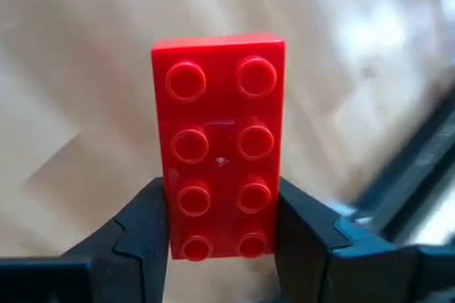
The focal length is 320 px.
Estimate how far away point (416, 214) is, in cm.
27.6
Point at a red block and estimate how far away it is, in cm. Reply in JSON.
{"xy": [220, 74], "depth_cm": 7.6}
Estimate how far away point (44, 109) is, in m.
0.144
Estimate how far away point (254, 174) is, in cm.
8.4
